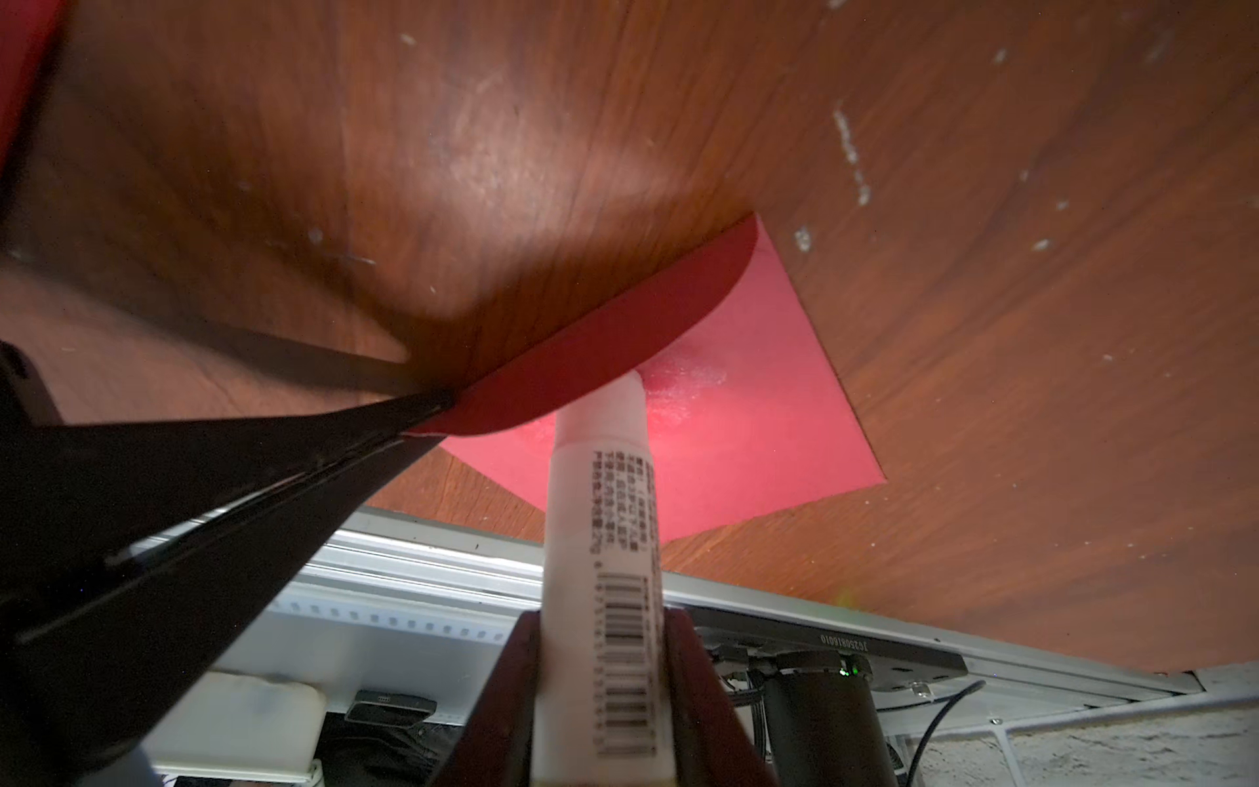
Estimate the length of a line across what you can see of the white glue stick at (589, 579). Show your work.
Real size ~ 2.1 cm
Edge pixels: (543, 579), (659, 579)
Apparent size = 659 - 543 = 116 px
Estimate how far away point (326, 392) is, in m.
0.126
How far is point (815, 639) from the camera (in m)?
0.087
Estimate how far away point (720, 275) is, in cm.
8.6
